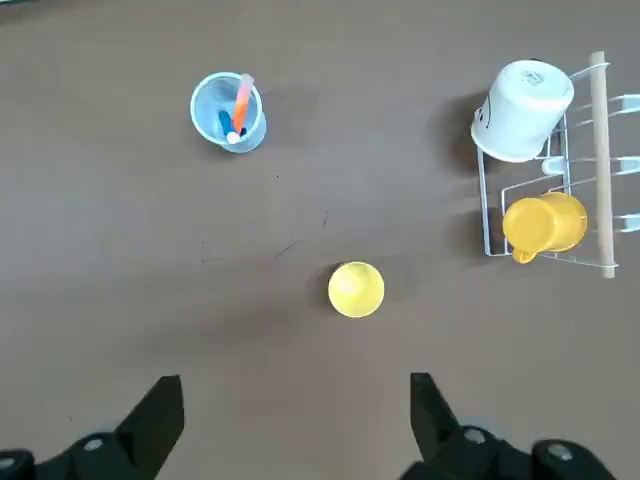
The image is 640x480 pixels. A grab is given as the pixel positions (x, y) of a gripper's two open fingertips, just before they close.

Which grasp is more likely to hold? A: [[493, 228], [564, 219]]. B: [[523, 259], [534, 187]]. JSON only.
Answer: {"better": "B", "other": "slips"}

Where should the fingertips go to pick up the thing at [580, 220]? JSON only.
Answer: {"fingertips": [[549, 261], [553, 187]]}

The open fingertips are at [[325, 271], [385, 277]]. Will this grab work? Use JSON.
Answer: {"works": true}

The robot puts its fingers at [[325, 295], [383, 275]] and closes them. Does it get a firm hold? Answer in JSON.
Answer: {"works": true}

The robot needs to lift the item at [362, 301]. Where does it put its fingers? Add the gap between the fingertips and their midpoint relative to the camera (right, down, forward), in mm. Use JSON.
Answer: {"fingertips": [[325, 297], [381, 270]], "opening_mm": 90, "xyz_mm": [47, 62, 562]}

